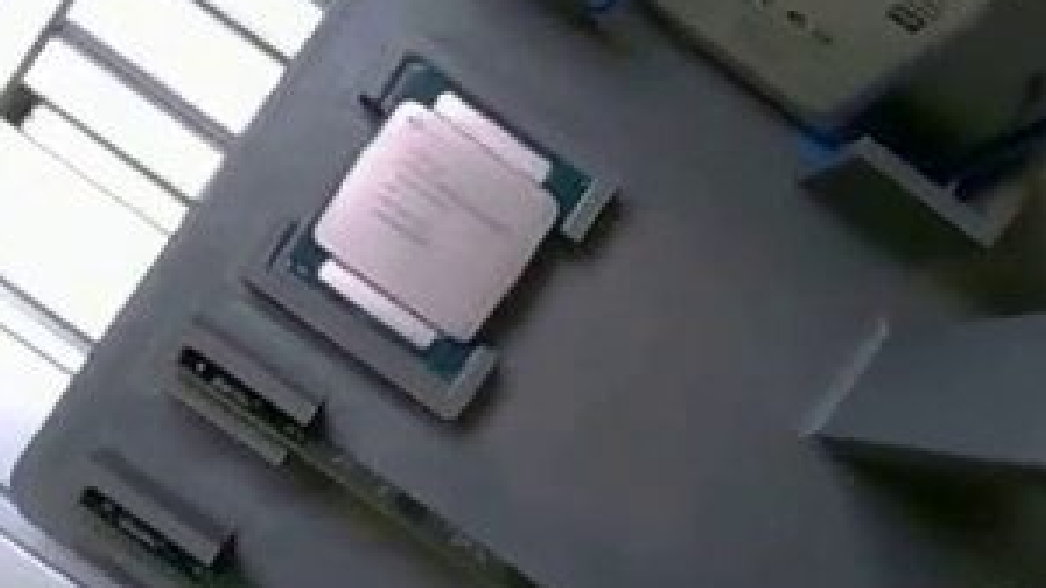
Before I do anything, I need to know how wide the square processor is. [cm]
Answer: 4.3
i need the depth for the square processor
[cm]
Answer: 29.6
